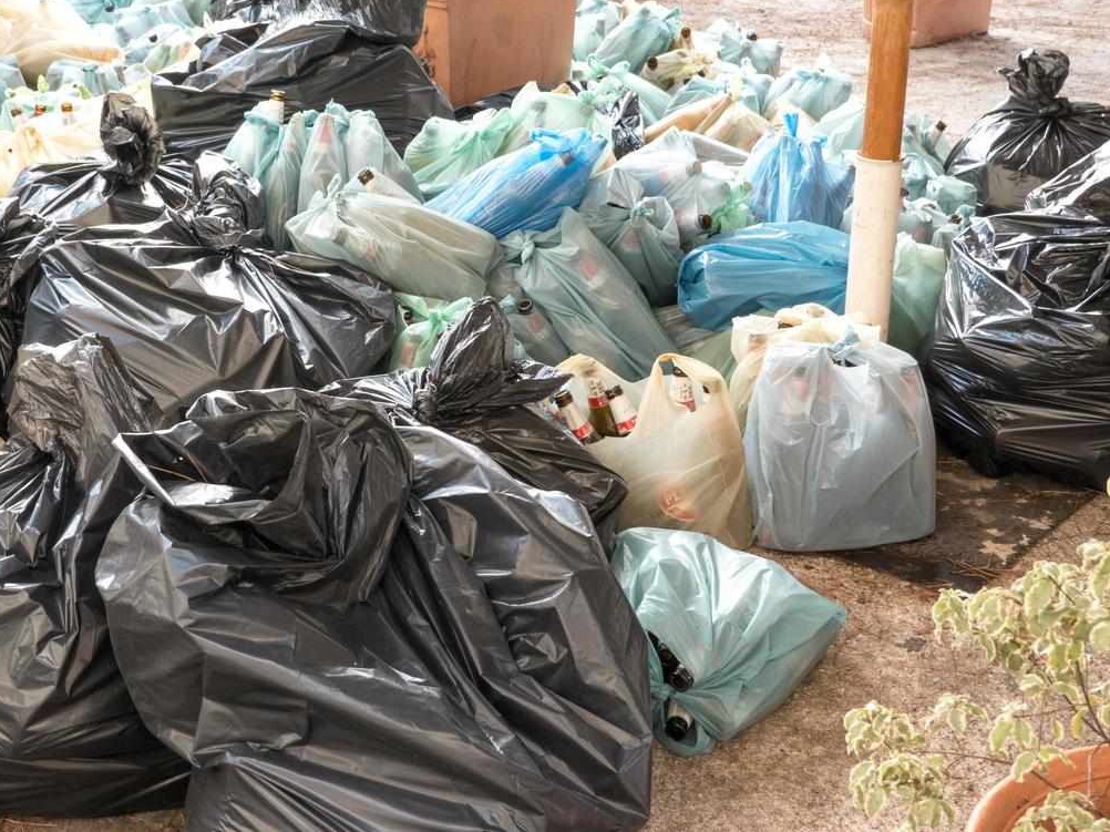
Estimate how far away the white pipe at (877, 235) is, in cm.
324.8
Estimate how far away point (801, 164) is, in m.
3.87
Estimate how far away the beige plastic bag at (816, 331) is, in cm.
307.2
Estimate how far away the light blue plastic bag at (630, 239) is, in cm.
351.8
